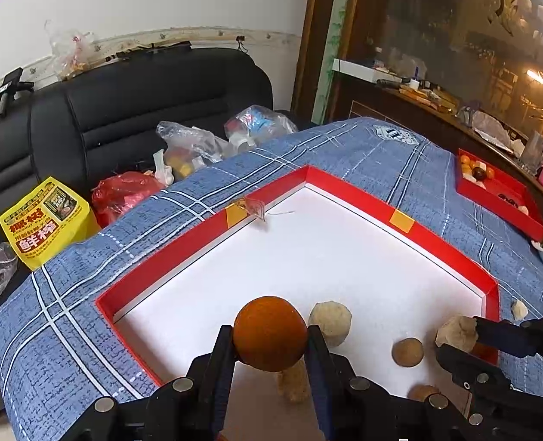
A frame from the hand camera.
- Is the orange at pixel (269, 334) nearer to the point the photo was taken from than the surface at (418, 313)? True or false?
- true
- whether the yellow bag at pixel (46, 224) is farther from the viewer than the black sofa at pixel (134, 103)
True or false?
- false
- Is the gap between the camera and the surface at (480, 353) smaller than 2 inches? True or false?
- false
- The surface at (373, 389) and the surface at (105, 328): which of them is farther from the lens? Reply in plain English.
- The surface at (105, 328), by depth.
